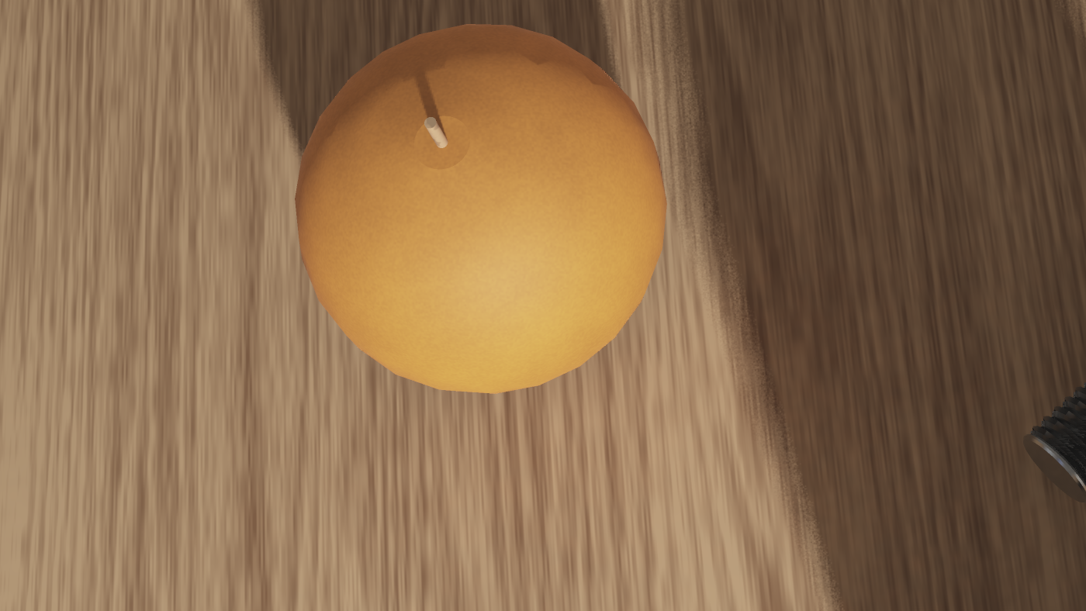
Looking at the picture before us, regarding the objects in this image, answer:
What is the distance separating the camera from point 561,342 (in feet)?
1.269

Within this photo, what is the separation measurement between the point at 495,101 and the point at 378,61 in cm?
3.4

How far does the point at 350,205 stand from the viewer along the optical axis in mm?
379

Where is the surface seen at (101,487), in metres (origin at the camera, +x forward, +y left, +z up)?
(0.448, 0.110, -0.045)

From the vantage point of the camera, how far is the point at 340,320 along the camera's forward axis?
1.303 ft

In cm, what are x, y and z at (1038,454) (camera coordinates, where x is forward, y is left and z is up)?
(38.9, -10.7, -3.2)

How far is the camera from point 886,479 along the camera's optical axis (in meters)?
0.413

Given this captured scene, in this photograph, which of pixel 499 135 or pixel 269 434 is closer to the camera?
pixel 499 135

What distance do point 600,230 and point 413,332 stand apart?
4.5cm

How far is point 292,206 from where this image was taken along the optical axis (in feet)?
1.517

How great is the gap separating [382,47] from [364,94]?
88 millimetres

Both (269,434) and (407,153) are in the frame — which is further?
(269,434)

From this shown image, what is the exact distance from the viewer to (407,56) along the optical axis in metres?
0.389

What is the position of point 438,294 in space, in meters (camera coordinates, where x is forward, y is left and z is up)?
(0.375, 0.022, 0.002)

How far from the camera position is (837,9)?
452 mm

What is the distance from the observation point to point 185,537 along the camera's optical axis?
0.439 m

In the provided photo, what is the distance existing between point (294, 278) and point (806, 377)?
131 mm

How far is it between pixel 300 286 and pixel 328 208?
0.075m

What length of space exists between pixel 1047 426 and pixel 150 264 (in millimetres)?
226

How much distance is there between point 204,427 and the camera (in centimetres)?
44.8

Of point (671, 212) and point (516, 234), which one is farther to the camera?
point (671, 212)
